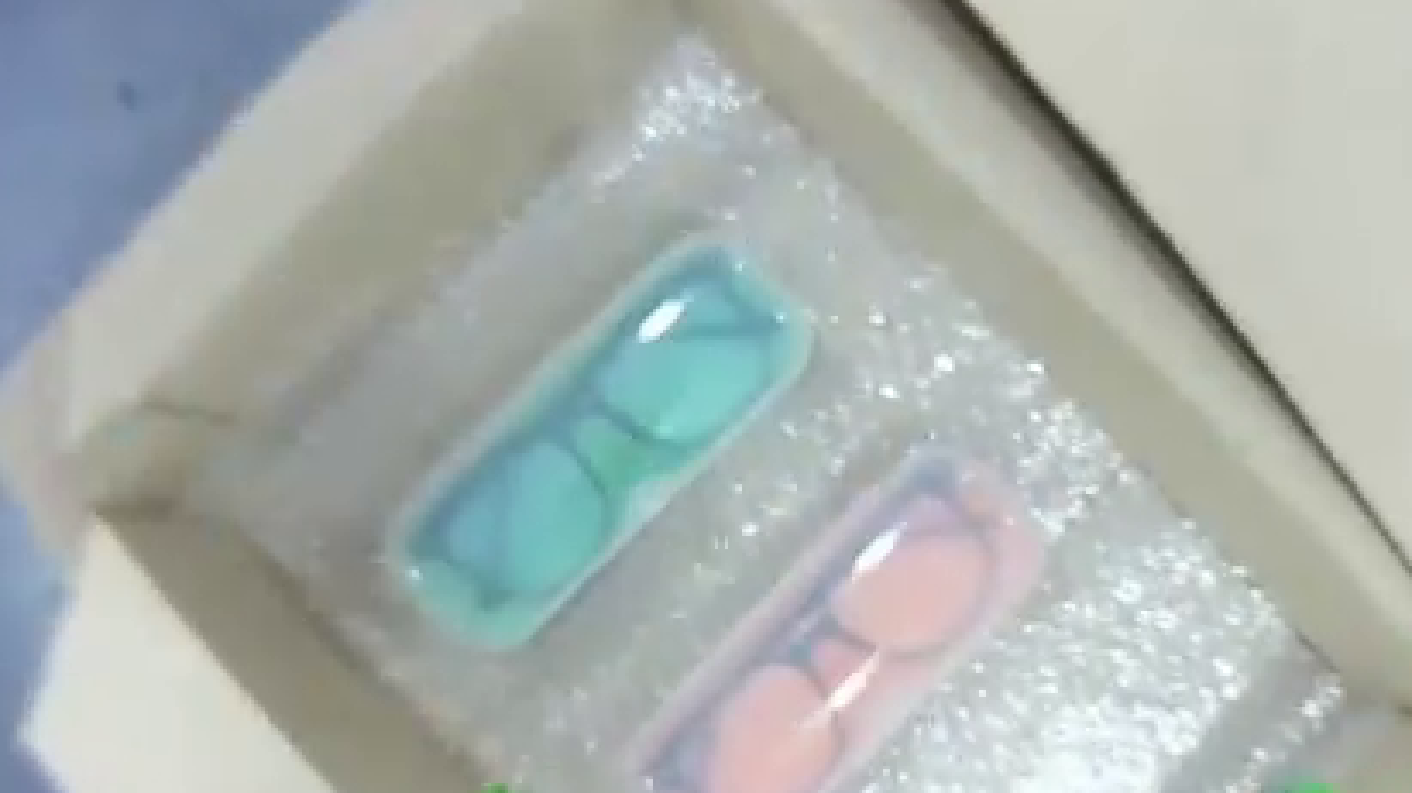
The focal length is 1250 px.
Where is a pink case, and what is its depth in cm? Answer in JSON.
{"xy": [932, 557], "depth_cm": 43.2}
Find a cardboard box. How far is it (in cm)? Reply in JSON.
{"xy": [1314, 118], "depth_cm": 37.6}
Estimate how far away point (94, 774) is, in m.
0.36
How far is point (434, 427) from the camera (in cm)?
42.8
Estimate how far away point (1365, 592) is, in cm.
41.2
